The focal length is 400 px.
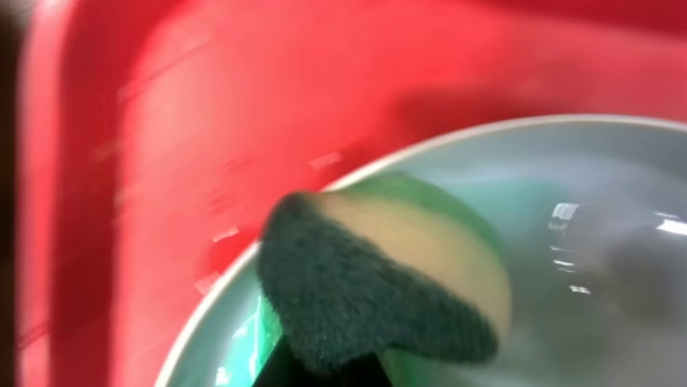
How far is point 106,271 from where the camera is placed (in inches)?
3.84

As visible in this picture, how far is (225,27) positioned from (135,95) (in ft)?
0.086

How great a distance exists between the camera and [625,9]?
0.091 m

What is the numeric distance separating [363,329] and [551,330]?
0.193ft

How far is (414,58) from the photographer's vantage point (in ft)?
0.308

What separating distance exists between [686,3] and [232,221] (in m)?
0.112

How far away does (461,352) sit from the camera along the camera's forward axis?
0.326ft

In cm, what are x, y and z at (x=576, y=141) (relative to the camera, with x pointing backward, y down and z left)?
(-9.2, -1.2, -5.2)

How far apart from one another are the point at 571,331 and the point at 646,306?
0.019m

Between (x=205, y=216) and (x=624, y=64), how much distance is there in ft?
0.350

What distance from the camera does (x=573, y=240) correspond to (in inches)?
3.91

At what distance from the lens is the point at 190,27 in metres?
0.090

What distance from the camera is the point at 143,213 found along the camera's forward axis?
3.80 inches

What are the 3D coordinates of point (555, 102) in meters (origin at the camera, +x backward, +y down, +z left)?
(-0.098, -0.022, -0.051)

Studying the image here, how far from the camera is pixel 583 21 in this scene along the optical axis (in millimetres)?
94

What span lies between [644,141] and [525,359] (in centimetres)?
6.1

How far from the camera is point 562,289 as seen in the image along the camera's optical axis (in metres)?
0.103

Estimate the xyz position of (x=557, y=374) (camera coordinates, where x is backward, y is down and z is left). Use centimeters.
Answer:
(-10.9, 4.9, -5.8)
